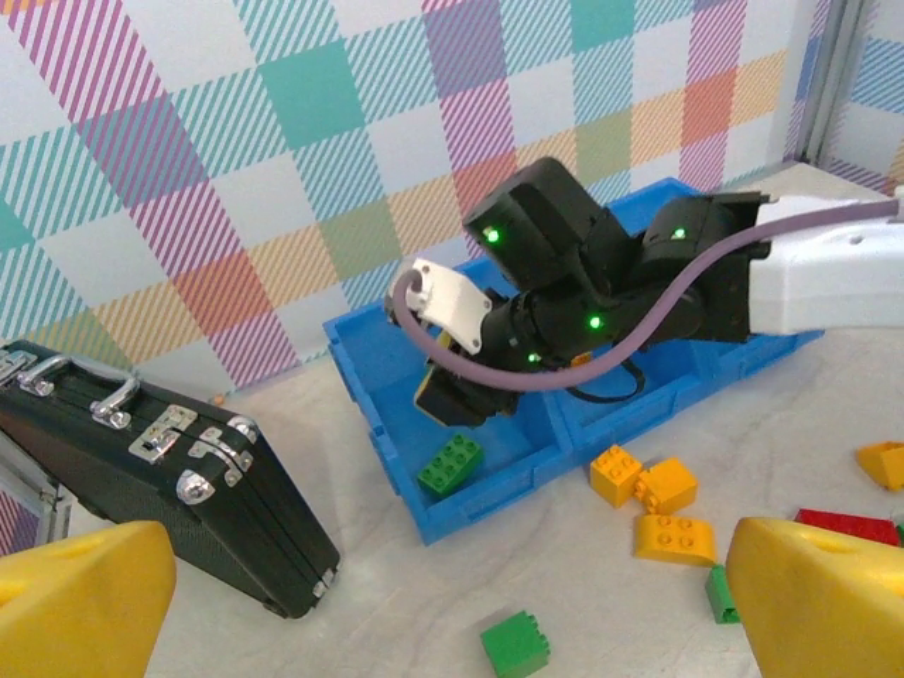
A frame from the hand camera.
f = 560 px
[request] Horizontal direction for moving the black case @ [143, 451] to the blue tray @ [557, 431]? (left/right)
[reply] Right
[request] Given that the black case @ [143, 451] won't move, must the yellow lego @ [680, 540] go left or right to reach it?
[reply] Left
[request] In this photo, which way must the blue tray @ [557, 431] travel vertically to reach the yellow lego @ [680, 540]: up or down?
[reply] Down
